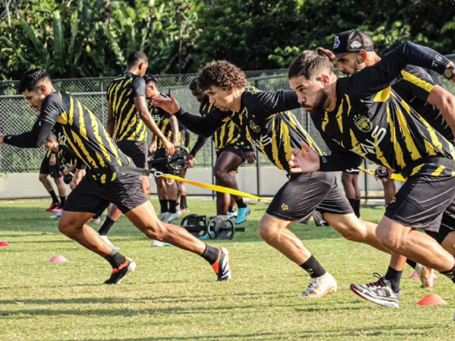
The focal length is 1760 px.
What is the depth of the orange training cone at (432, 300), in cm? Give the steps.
Edges: (416, 303), (447, 302)
True size across the view ≈ 23.0 cm
Size in pixels = √((447 - 416)² + (303 - 302)²) = 31 px
Depth = focal length · true size / size in pixels = 1760 · 23.0 / 31 = 1305.8 cm
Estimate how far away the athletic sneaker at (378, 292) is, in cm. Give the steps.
Edges: (352, 283), (398, 306)
True size across the view ≈ 38.3 cm
Size in pixels = √((398 - 352)² + (306 - 283)²) = 51 px
Depth = focal length · true size / size in pixels = 1760 · 38.3 / 51 = 1321.7 cm
